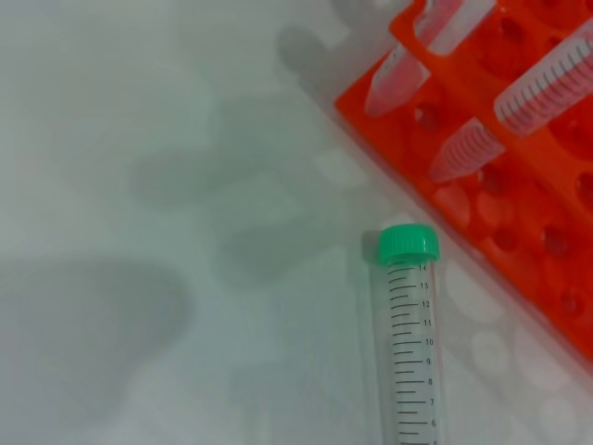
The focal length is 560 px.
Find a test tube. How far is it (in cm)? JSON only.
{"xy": [404, 287], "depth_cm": 20.4}
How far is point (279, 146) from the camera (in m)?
0.206
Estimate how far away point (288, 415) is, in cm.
17.9
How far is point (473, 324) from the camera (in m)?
0.212
